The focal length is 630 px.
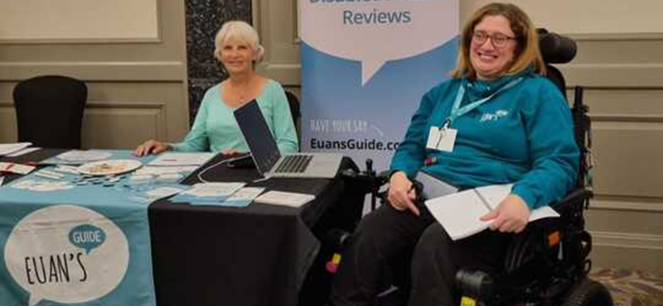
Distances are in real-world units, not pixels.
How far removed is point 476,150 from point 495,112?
130 millimetres

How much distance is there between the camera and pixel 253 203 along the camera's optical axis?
1.71 meters

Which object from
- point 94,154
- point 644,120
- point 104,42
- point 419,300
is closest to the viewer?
point 419,300

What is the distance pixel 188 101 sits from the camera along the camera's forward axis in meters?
3.50

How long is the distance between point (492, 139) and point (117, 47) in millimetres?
2417

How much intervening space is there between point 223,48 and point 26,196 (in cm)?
119

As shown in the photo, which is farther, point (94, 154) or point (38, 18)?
point (38, 18)

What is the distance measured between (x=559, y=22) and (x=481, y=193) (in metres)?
1.60

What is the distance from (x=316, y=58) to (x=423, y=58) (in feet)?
1.69

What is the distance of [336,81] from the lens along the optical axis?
310 cm

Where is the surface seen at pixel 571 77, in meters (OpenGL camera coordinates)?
(1.13, 0.36, -2.99)

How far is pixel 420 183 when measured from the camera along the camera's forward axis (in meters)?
1.99

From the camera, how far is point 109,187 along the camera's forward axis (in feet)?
6.23

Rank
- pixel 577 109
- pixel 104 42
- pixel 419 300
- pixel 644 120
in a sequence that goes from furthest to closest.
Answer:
pixel 104 42 → pixel 644 120 → pixel 577 109 → pixel 419 300

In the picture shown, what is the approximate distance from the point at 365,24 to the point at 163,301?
1.71 meters

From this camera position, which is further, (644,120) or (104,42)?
(104,42)

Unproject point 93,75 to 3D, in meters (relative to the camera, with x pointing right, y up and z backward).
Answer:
(-1.35, 0.44, -3.61)

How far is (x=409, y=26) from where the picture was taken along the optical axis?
2947mm

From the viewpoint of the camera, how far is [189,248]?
1.71 m

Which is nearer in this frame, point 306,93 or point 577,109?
point 577,109

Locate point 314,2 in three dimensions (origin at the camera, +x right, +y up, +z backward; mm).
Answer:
(-81, 721, -3041)

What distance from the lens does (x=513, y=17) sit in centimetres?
194

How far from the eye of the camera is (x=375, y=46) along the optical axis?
3006mm
